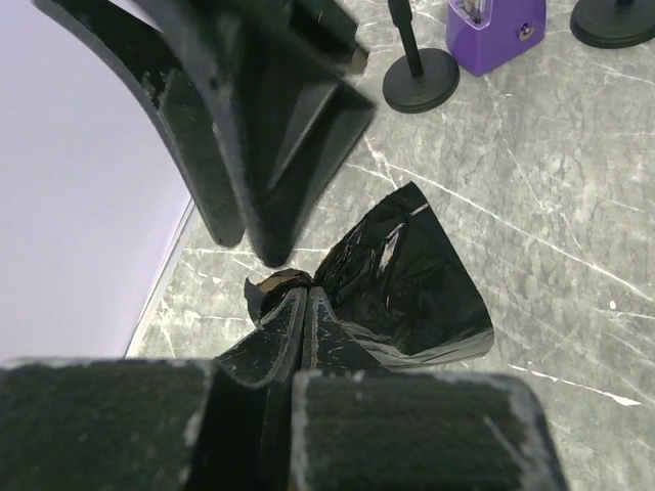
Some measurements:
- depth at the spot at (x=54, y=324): 21 in
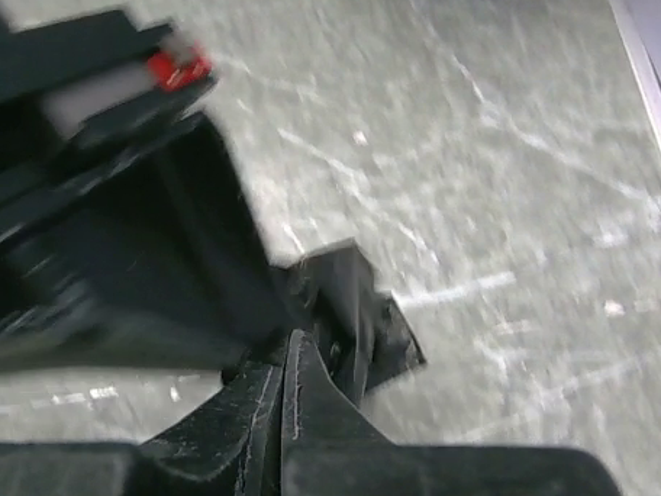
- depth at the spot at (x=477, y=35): 21 in
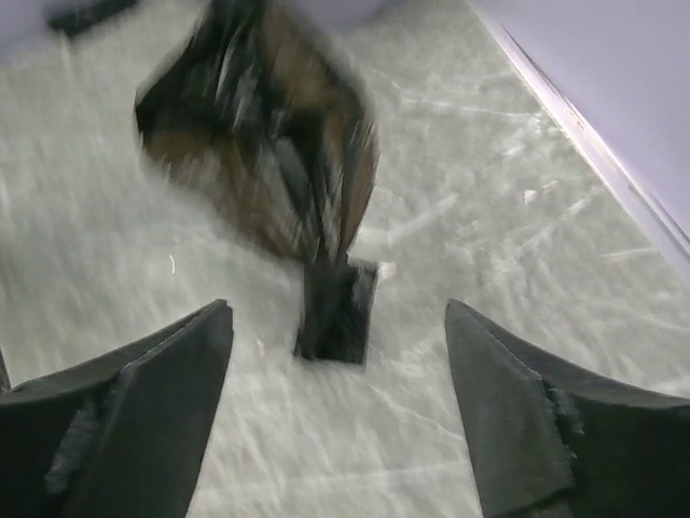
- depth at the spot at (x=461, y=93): 22 in
